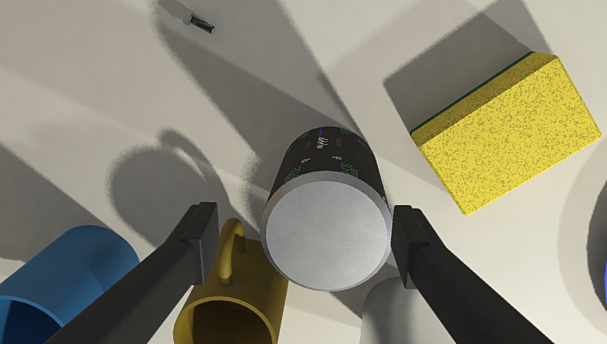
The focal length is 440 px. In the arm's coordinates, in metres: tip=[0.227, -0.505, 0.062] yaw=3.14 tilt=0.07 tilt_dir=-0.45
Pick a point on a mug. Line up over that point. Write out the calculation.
Mug: at (239, 288)
Where the gripper would land: (312, 175)
Offset right in the image ≈ -0.051 m
Offset up in the image ≈ -0.097 m
Image right, in the arm's axes = (cos(yaw), sin(yaw)) = (cos(3.14), sin(3.14)) = (-1.000, 0.002)
Image up, in the arm's axes = (-sin(yaw), cos(yaw)) = (-0.002, -1.000)
Move = offset right × image right + offset up × image up = -0.051 × (-1.000, 0.002) + (-0.097) × (-0.002, -1.000) = (0.051, 0.097) m
Goal = tip + move = (0.227, -0.505) + (0.051, 0.097) = (0.278, -0.408) m
Distance to move = √(0.051² + 0.097²) = 0.110 m
Already lined up (within 0.02 m)? 0.110 ≥ 0.02, so no
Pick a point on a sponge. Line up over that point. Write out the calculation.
Sponge: at (506, 131)
Where the gripper would land: (312, 175)
Offset right in the image ≈ 0.122 m
Offset up in the image ≈ 0.010 m
Image right, in the arm's axes = (cos(yaw), sin(yaw)) = (cos(3.14), sin(3.14)) = (-1.000, 0.002)
Image up, in the arm's axes = (-sin(yaw), cos(yaw)) = (-0.002, -1.000)
Move = offset right × image right + offset up × image up = 0.122 × (-1.000, 0.002) + 0.010 × (-0.002, -1.000) = (-0.122, -0.010) m
Goal = tip + move = (0.227, -0.505) + (-0.122, -0.010) = (0.105, -0.515) m
Distance to move = √((-0.122)² + (-0.010)²) = 0.122 m
Already lined up (within 0.02 m)? 0.122 ≥ 0.02, so no
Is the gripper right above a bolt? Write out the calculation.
Bolt: at (196, 21)
Where the gripper would land: (312, 175)
Offset right in the image ≈ -0.088 m
Offset up in the image ≈ 0.075 m
Image right, in the arm's axes = (cos(yaw), sin(yaw)) = (cos(3.14), sin(3.14)) = (-1.000, 0.002)
Image up, in the arm's axes = (-sin(yaw), cos(yaw)) = (-0.002, -1.000)
Move = offset right × image right + offset up × image up = -0.088 × (-1.000, 0.002) + 0.075 × (-0.002, -1.000) = (0.088, -0.075) m
Goal = tip + move = (0.227, -0.505) + (0.088, -0.075) = (0.315, -0.580) m
Distance to move = √(0.088² + (-0.075)²) = 0.116 m
Lined up (within 0.02 m)? 0.116 ≥ 0.02, so no
